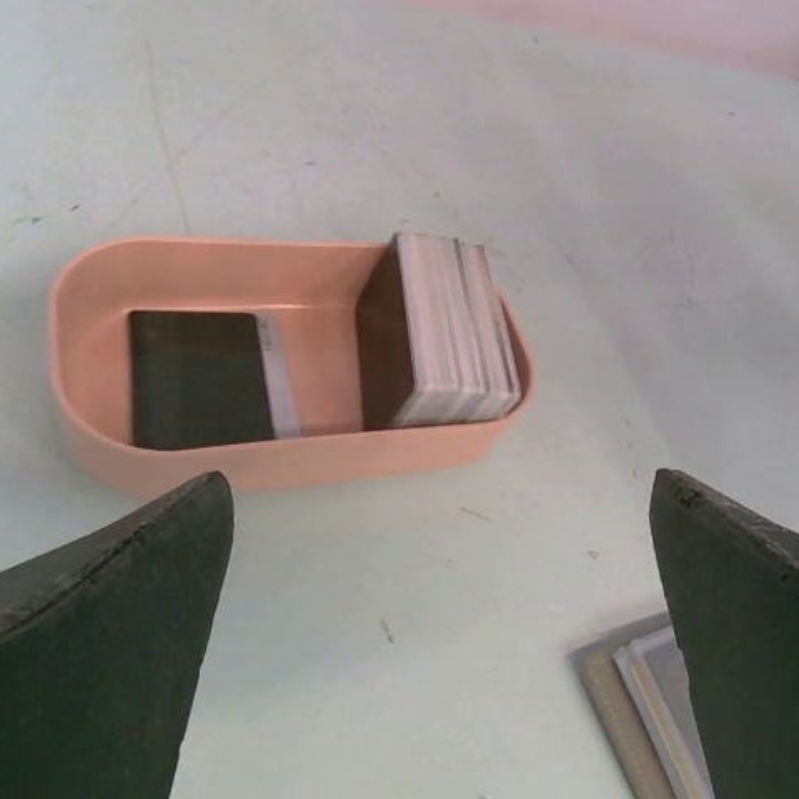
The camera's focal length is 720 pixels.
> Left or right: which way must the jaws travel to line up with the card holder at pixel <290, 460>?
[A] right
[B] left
B
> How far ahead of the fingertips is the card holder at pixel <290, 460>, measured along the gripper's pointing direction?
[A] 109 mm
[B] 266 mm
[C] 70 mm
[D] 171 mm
C
